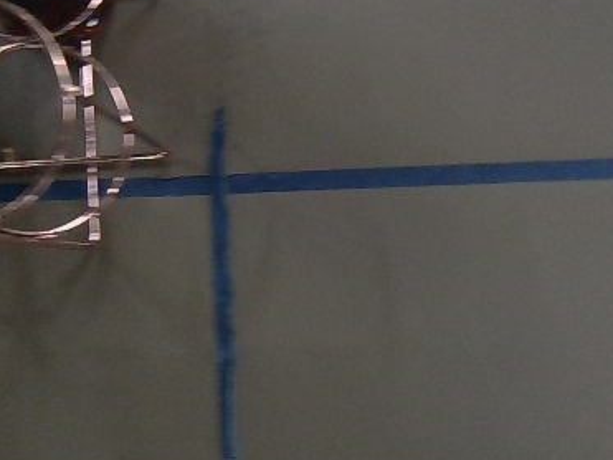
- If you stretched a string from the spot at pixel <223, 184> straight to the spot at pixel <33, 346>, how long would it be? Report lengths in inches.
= 5.1
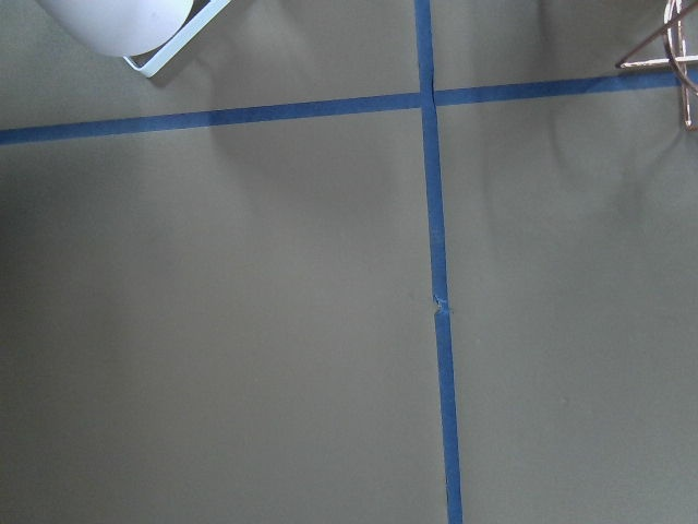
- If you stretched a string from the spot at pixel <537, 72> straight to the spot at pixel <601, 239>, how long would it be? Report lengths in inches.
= 4.5
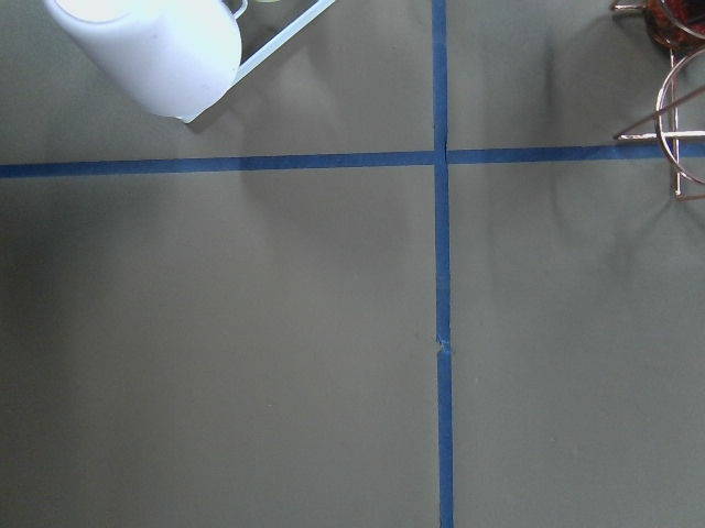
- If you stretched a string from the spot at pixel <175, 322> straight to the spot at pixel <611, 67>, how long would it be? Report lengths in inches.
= 14.1
